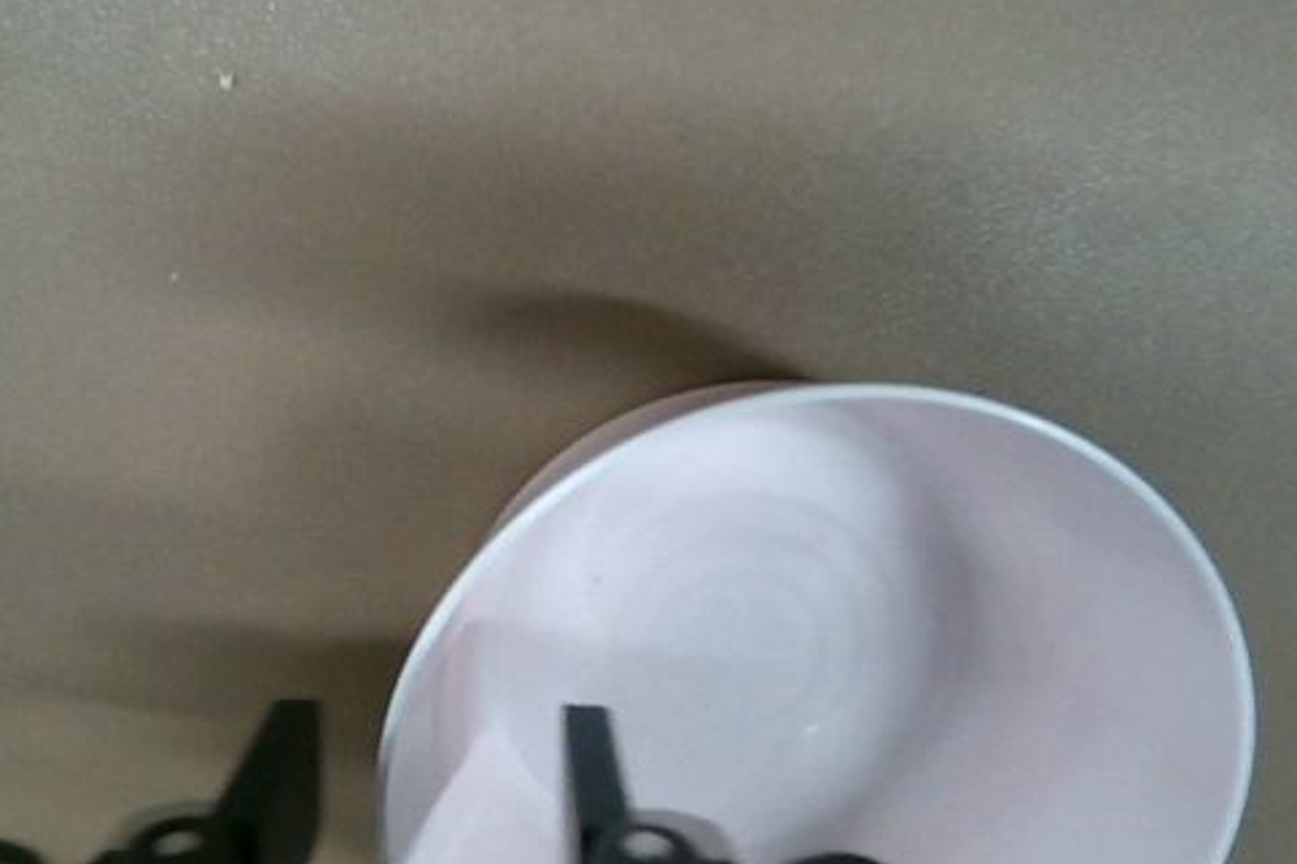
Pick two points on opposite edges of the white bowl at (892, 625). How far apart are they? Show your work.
Real span ≈ 11.7 cm
Opposite edges: (386, 723), (1250, 691)
Apparent span = √((1250 − 386)² + (723 − 691)²) = 865 px
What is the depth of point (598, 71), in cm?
15.5
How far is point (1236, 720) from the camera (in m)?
0.14
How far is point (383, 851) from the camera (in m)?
0.14
